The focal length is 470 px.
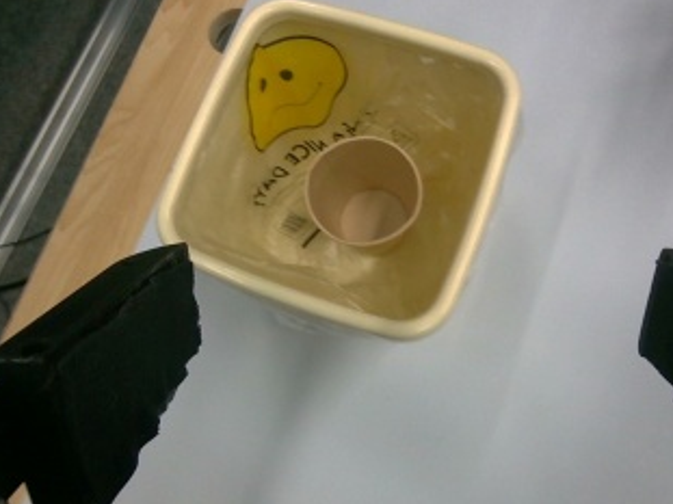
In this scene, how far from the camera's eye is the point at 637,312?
33.2 cm

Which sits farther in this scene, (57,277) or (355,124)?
(57,277)

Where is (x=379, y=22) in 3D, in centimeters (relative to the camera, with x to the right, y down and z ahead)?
(2.3, -12.3, 24.8)

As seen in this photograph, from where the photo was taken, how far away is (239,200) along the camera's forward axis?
0.31m

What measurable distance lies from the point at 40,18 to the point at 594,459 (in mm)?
1580

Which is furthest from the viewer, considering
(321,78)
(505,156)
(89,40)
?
(89,40)

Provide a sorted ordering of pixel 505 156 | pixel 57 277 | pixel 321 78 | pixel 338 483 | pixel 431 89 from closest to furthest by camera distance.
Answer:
pixel 505 156 < pixel 431 89 < pixel 321 78 < pixel 338 483 < pixel 57 277

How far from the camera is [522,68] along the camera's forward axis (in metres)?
0.38

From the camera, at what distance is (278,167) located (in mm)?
344

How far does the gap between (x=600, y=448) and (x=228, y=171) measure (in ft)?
1.04

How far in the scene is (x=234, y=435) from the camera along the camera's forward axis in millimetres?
368

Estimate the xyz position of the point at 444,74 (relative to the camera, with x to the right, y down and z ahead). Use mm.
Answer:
(61, -100, 259)

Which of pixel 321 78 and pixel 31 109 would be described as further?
pixel 31 109

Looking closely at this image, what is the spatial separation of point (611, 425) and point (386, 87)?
11.17 inches

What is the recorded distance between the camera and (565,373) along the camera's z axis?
13.11 inches

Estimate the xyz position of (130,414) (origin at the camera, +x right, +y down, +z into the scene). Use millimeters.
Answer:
(-31, 25, 74)

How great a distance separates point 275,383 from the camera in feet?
1.21

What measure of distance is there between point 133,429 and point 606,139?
396mm

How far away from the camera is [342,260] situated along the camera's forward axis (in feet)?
1.21

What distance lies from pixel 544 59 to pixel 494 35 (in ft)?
0.15

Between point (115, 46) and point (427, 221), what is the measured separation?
120.9cm

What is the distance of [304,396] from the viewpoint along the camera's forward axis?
1.194 feet

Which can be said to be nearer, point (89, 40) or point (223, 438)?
point (223, 438)
